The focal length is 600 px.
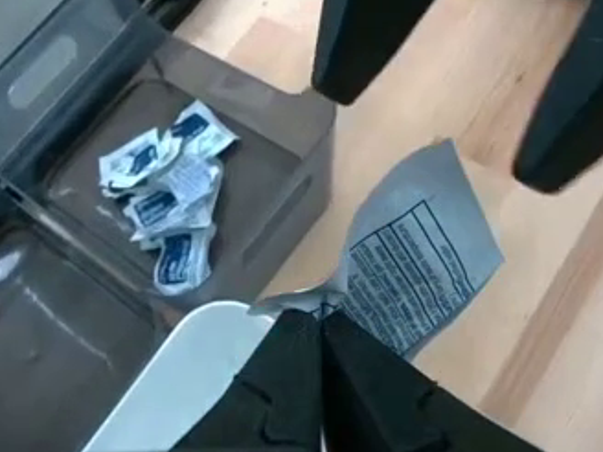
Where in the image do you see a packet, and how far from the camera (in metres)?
(416,265), 0.111 metres

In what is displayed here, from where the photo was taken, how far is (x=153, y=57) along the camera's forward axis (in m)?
0.421

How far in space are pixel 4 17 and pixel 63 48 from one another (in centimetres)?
171.1

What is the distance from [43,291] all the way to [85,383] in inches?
2.76

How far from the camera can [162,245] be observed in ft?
1.190

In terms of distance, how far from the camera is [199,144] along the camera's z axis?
386 mm

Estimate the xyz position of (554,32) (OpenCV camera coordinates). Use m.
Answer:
(0.166, -0.128, 0.400)

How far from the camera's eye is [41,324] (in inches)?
14.27

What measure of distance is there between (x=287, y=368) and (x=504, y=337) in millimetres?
268

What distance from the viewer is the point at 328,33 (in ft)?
0.418

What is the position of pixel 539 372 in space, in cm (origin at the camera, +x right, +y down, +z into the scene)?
(12.2, 7.6, 31.3)

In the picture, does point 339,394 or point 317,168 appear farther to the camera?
point 317,168

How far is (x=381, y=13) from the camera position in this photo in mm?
130

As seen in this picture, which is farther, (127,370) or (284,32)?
(284,32)

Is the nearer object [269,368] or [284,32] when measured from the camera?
[269,368]

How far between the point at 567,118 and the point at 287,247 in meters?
0.263

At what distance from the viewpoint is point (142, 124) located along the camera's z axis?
16.31 inches

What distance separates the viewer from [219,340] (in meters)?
0.276
